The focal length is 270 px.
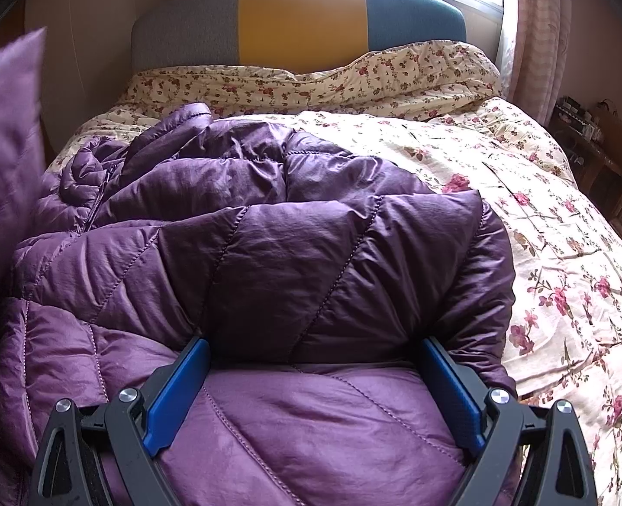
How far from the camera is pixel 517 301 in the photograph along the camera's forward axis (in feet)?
0.390

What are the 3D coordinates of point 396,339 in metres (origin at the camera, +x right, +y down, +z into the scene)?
(0.033, 0.033, 0.095)

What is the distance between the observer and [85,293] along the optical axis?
96 mm

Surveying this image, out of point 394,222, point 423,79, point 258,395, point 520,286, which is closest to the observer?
point 258,395

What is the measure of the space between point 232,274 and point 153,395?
0.181 ft

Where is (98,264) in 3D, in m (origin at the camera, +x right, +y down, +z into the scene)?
(-0.109, 0.003, 0.105)

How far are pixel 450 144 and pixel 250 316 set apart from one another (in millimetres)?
425

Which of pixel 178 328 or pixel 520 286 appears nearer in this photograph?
pixel 178 328

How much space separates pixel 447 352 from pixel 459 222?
5.4 centimetres

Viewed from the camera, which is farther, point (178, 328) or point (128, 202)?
point (128, 202)

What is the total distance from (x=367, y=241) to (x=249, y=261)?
0.046m

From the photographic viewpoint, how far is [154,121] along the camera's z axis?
58.2cm

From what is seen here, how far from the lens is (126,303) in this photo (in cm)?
9.8

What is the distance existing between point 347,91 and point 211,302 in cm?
71.7

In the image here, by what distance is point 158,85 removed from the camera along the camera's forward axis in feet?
1.937

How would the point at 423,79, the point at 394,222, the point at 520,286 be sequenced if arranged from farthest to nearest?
1. the point at 423,79
2. the point at 520,286
3. the point at 394,222

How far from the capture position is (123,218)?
14.3 centimetres

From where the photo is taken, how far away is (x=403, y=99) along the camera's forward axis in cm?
65.4

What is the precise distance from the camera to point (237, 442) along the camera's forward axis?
6.3 centimetres

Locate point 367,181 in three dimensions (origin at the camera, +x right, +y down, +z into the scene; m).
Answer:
(0.031, -0.040, 0.141)

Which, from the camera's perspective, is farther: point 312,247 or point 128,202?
point 128,202

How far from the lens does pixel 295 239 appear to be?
0.334ft

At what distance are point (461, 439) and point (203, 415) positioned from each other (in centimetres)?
8.4
